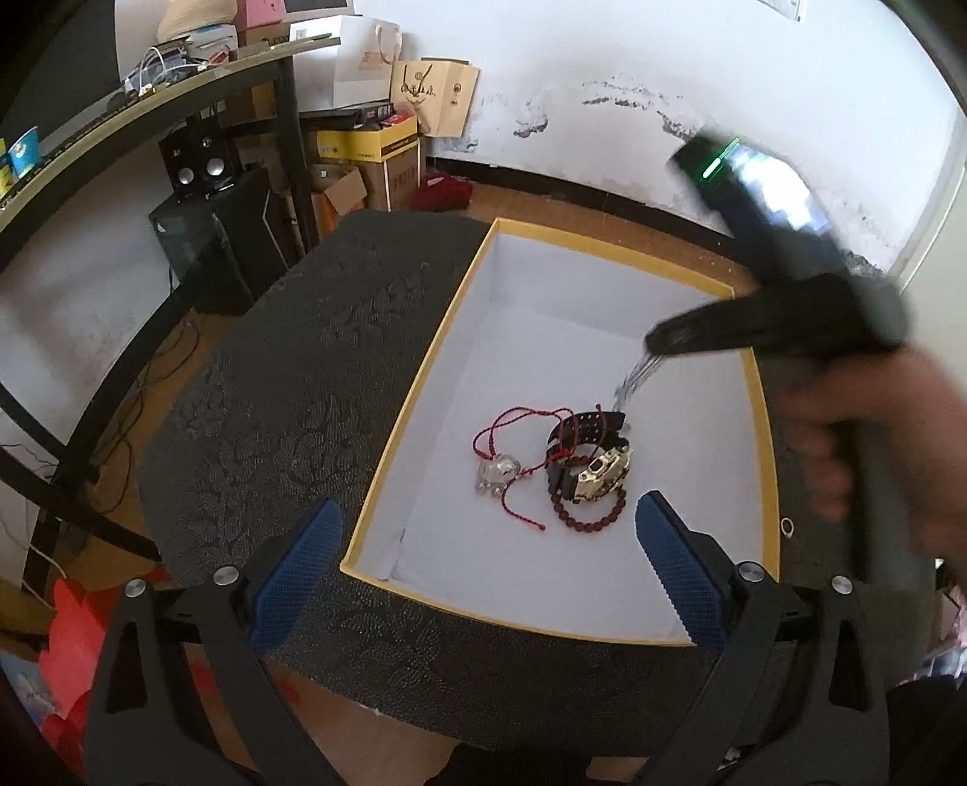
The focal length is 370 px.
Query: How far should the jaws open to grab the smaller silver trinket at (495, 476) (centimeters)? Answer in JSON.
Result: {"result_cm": 3.0}
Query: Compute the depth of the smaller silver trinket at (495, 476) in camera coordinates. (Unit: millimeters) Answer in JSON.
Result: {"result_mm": 284}
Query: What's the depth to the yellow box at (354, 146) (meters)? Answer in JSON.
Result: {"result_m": 0.966}
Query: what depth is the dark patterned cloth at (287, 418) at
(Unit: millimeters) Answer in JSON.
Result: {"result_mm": 303}
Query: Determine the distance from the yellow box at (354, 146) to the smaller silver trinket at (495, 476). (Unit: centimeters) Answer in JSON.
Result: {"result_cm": 118.7}
